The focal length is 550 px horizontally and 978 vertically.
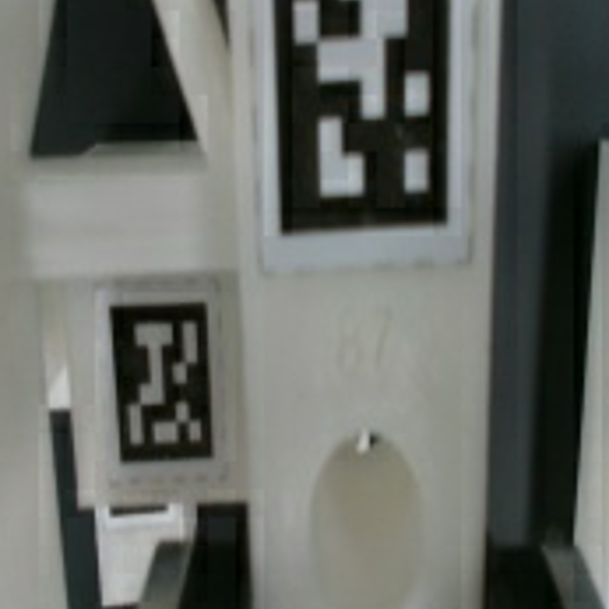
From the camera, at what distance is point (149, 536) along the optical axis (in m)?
0.206

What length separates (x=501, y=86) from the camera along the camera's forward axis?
0.666 feet

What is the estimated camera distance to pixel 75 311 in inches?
4.74

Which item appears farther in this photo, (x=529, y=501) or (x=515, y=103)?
(x=529, y=501)

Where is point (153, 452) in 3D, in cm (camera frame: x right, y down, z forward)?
(-3.3, 1.8, 12.5)

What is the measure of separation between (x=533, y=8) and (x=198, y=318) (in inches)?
5.71

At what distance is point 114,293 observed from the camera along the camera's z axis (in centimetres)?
12.0

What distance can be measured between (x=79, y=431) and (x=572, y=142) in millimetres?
177

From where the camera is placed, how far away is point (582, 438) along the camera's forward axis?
0.732 feet

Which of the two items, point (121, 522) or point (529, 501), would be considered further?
point (529, 501)

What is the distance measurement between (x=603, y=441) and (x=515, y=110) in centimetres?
7.7

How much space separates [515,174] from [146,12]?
141mm

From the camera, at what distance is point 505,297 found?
216mm

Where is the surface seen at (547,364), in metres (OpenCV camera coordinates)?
(0.097, 0.013, 0.220)

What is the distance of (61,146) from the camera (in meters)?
0.212

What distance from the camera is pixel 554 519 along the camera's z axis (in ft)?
0.758

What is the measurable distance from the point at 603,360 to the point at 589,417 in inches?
0.71

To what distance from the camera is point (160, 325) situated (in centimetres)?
12.1

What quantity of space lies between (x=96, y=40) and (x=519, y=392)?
17.9cm

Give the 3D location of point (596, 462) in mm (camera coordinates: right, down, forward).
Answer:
(113, 34, 212)
